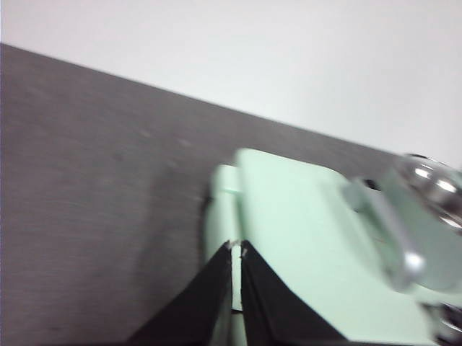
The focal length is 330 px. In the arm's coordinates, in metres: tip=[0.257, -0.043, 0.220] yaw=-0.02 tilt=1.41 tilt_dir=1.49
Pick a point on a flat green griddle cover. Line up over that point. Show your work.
Flat green griddle cover: pixel (303, 238)
Going straight down, the gripper lands: below the image
Offset right in the image ≈ 0.102 m
Offset up in the image ≈ 0.152 m
Image right, in the arm's axes = (cos(yaw), sin(yaw)) = (cos(-0.02), sin(-0.02)) = (1.000, -0.020)
Image up, in the arm's axes = (-sin(yaw), cos(yaw)) = (0.020, 1.000)
Move = offset right × image right + offset up × image up = 0.102 × (1.000, -0.020) + 0.152 × (0.020, 1.000) = (0.105, 0.150) m
Goal = tip + move = (0.257, -0.043) + (0.105, 0.150) = (0.362, 0.107) m
Distance to move = √(0.105² + 0.150²) = 0.183 m
Lined up before moving (within 0.02 m)? 0.183 ≥ 0.02, so no
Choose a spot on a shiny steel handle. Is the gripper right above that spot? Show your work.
Shiny steel handle: pixel (387, 231)
Going straight down, the gripper lands: below the image
Offset right in the image ≈ 0.182 m
Offset up in the image ≈ 0.163 m
Image right, in the arm's axes = (cos(yaw), sin(yaw)) = (cos(-0.02), sin(-0.02)) = (1.000, -0.020)
Image up, in the arm's axes = (-sin(yaw), cos(yaw)) = (0.020, 1.000)
Move = offset right × image right + offset up × image up = 0.182 × (1.000, -0.020) + 0.163 × (0.020, 1.000) = (0.185, 0.159) m
Goal = tip + move = (0.257, -0.043) + (0.185, 0.159) = (0.442, 0.116) m
Distance to move = √(0.185² + 0.159²) = 0.244 m
Lined up (within 0.02 m)? 0.244 ≥ 0.02, so no
